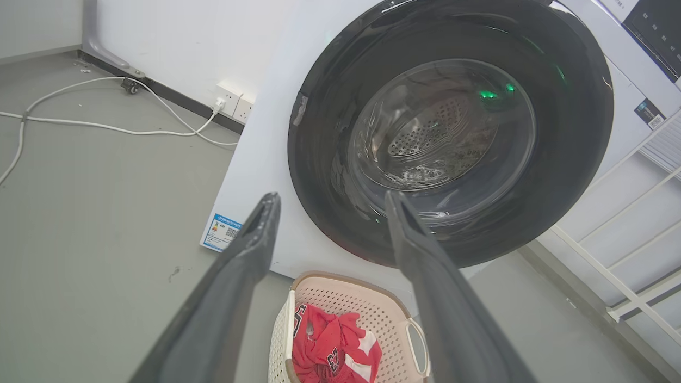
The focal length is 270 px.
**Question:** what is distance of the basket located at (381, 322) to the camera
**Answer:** 66.8 centimeters

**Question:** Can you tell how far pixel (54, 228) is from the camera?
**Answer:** 52.8 centimeters

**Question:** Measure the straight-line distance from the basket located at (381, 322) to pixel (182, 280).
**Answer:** 47.5 centimeters

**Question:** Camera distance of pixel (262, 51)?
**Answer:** 93.0 centimeters

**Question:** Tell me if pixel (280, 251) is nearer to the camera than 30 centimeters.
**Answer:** no

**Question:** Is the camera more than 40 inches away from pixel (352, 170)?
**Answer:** no

